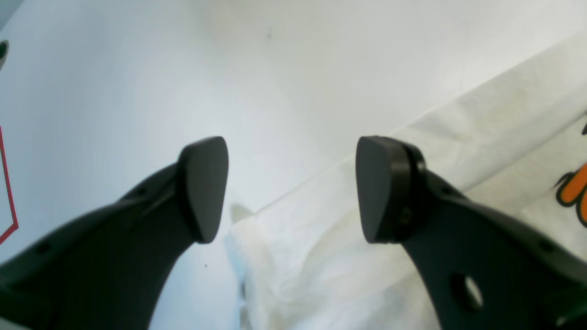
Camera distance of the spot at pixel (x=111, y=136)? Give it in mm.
About 286 mm.

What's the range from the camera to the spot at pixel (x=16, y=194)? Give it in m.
About 0.320 m.

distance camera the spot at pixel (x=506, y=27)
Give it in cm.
About 19.2 cm.

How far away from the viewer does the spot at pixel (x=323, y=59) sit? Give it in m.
About 0.229 m.

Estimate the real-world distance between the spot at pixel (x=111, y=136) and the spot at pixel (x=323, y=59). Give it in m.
About 0.255 m.

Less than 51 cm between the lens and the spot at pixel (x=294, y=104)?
Yep.

